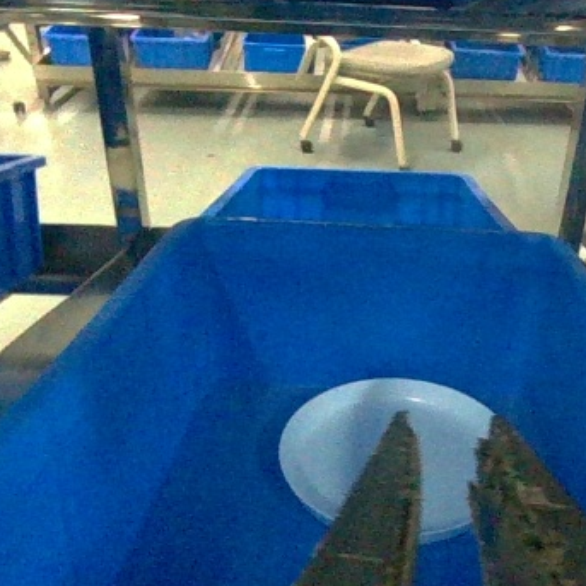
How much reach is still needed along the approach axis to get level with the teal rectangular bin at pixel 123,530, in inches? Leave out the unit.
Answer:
8.7
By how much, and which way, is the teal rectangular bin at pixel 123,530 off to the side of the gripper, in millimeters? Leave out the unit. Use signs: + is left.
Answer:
+179
